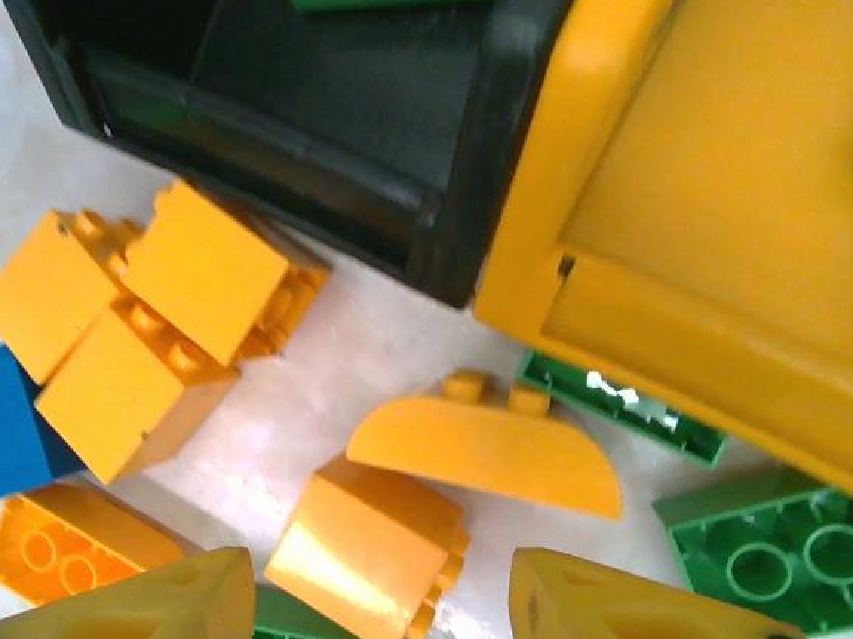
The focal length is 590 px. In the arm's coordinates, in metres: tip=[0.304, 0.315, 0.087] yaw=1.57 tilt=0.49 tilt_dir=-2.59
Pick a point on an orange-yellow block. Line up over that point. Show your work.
Orange-yellow block: pixel (365, 553)
Going straight down, the gripper lands at: (453, 469)
Offset right in the picture ≈ -0.016 m
Offset up in the picture ≈ -0.014 m
Picture right, in the arm's axes = (cos(yaw), sin(yaw)) = (cos(1.57), sin(1.57)) = (0.001, 1.000)
Picture up, in the arm's axes = (-sin(yaw), cos(yaw)) = (-1.000, 0.001)
Move = offset right × picture right + offset up × picture up = -0.016 × (0.001, 1.000) + (-0.014) × (-1.000, 0.001) = (0.014, -0.016) m
Goal = tip + move = (0.304, 0.315) + (0.014, -0.016) = (0.318, 0.299) m
Distance to move = √(0.014² + (-0.016)²) = 0.021 m
Lined up to begin with (within 0.02 m)? 0.021 ≥ 0.02, so no
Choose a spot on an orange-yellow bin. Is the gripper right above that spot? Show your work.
Orange-yellow bin: pixel (677, 215)
Going straight down, the gripper lands at: (453, 469)
Offset right in the picture ≈ 0.057 m
Offset up in the picture ≈ 0.068 m
Picture right, in the arm's axes = (cos(yaw), sin(yaw)) = (cos(1.57), sin(1.57)) = (0.001, 1.000)
Picture up, in the arm's axes = (-sin(yaw), cos(yaw)) = (-1.000, 0.001)
Move = offset right × picture right + offset up × picture up = 0.057 × (0.001, 1.000) + 0.068 × (-1.000, 0.001) = (-0.068, 0.057) m
Goal = tip + move = (0.304, 0.315) + (-0.068, 0.057) = (0.236, 0.372) m
Distance to move = √((-0.068)² + 0.057²) = 0.089 m
Lined up (within 0.02 m)? 0.089 ≥ 0.02, so no
